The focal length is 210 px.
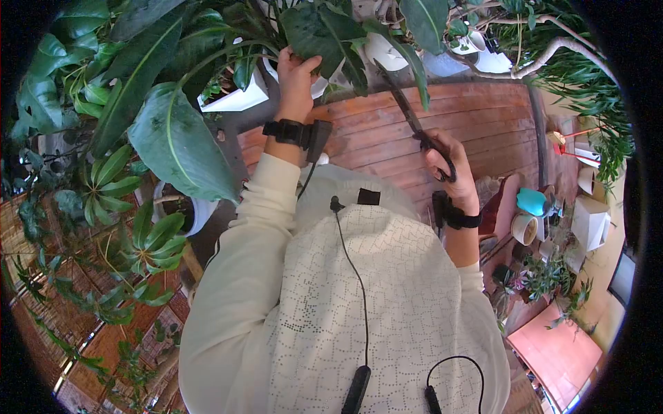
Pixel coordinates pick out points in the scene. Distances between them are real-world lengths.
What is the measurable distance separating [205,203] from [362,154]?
3.307 feet

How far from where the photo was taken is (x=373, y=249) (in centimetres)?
25.8

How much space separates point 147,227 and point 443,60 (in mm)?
1732

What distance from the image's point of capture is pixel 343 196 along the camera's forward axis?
1.204ft

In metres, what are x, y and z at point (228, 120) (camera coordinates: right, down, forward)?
(-0.632, -0.621, 1.323)

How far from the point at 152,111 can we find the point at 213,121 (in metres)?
1.270

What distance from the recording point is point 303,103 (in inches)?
11.39

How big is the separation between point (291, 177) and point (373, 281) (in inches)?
7.91

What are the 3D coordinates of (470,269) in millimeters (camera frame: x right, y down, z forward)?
(284, 115, 306)

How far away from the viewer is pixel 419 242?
0.293 m

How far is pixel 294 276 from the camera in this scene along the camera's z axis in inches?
7.68

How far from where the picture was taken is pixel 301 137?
1.028 ft

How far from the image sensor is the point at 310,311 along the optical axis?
17.0cm

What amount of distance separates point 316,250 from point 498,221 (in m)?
1.175

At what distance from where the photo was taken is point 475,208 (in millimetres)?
282

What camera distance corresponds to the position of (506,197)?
797 millimetres

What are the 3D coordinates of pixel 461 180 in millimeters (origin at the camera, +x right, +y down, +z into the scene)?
(217, -41, 266)
